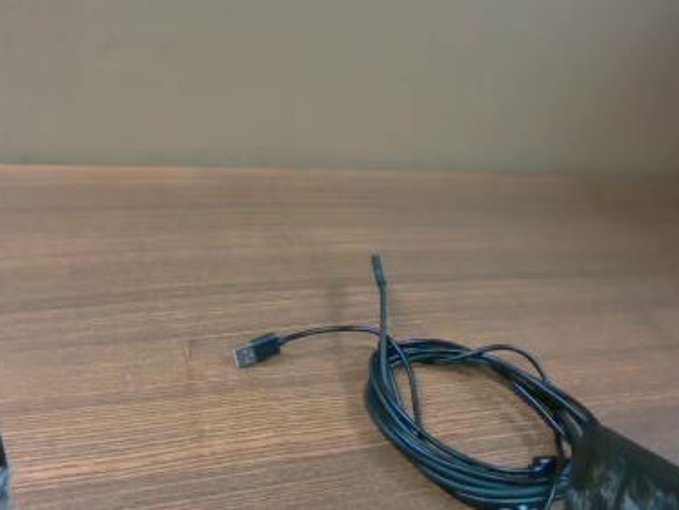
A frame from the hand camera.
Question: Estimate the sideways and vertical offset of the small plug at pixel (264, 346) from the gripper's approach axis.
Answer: Left 20 mm / down 151 mm

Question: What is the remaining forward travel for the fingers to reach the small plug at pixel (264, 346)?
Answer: 235 mm

